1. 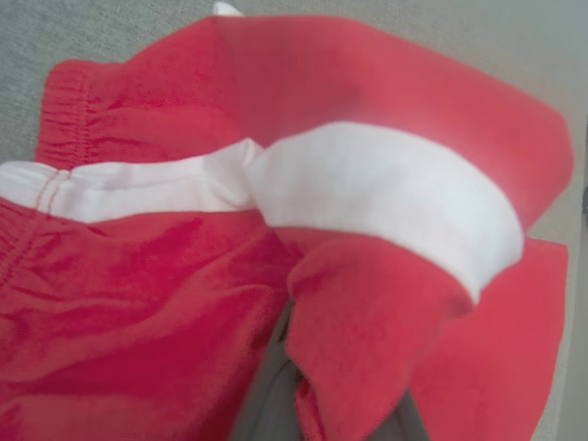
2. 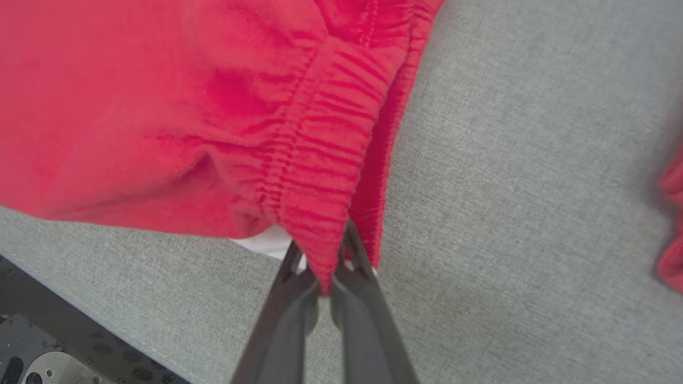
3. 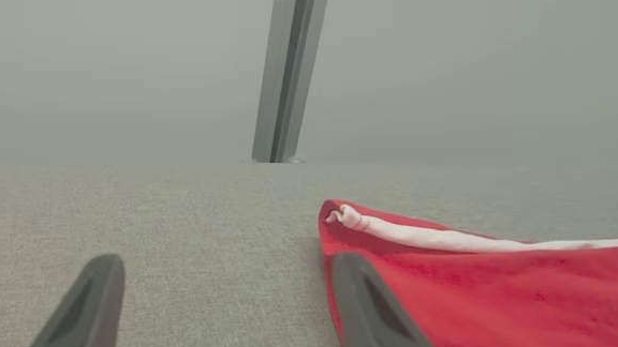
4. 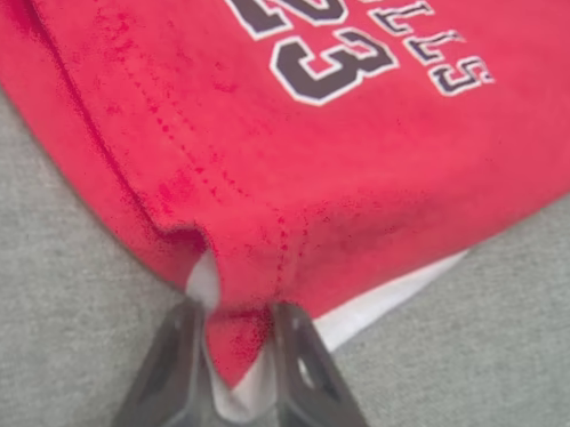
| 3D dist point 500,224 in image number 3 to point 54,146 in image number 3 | 19.9 inches |
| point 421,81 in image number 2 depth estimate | 5.2 inches |
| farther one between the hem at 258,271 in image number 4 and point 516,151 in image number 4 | point 516,151 in image number 4 |
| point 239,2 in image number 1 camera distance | 6.6 inches |
